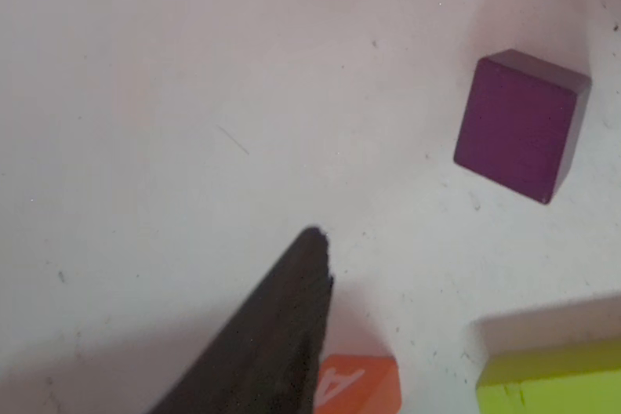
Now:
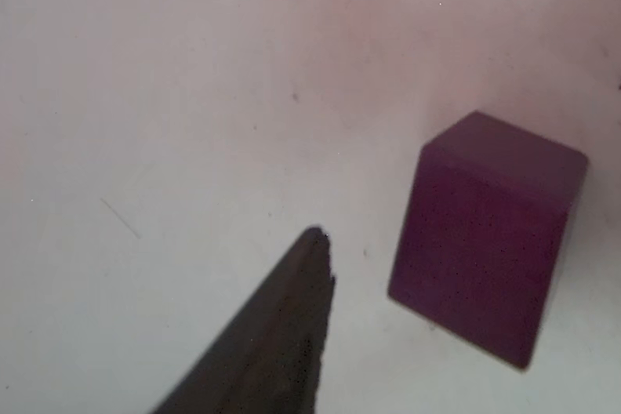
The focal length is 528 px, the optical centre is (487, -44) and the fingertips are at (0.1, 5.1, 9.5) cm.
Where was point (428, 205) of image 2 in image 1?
[479, 106]
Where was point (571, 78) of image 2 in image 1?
[580, 23]
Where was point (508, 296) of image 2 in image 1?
[535, 156]
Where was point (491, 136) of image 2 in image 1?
[524, 60]
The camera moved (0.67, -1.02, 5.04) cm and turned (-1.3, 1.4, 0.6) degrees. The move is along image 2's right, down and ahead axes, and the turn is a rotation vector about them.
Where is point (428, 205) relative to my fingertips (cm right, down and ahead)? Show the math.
Same point in image 1: (479, 106)
Lens distortion: small
Corrected for the turn = (479, 106) rotated by (1.3, -1.4, -0.6) degrees = (468, 93)
Shift in y = 93 - 205 = -112 px
Pixels from centre = 93 - (-44) = 137 px
Depth = (focal length × move down - pixels from centre × move ahead) / shift = (528 × (-1.02) - 137 × 5.04) / (-112) = (-538.56 - 690.48) / (-112) = -1229.04 / (-112) = 11.0 cm
Right of the camera ≈ -1.2 cm
Down from the camera ≈ 4.9 cm
Offset = (right, down, depth) - fingertips = (-1.2, 4.9, 11.0) - (0.1, 5.1, 9.5) = (-1.3, -0.2, 1.5) cm
Between the fingers? maybe
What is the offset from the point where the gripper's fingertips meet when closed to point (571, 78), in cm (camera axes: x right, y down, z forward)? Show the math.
Same point in image 1: (580, 23)
Lens distortion: small
Corrected for the turn = (580, 23) rotated by (1.3, -1.4, -0.6) degrees = (567, 10)
Shift in y = 10 - 78 = -68 px
Pixels from centre = 10 - (-44) = 54 px
Depth = (focal length × move down - pixels from centre × move ahead) / shift = (528 × (-1.02) - 54 × 5.04) / (-68) = (-538.56 - 272.16) / (-68) = -810.72 / (-68) = 11.9 cm
Right of the camera = (x - centre x) × depth / focal length = (571 - 487) × 11.9 / 528 = 1.9 cm
Down from the camera = (y - centre y) × depth / focal length = (78 - (-44)) × 11.9 / 528 = 2.7 cm
Offset = (right, down, depth) - fingertips = (1.9, 2.7, 11.9) - (0.1, 5.1, 9.5) = (1.8, -2.4, 2.4) cm
Between the fingers? no
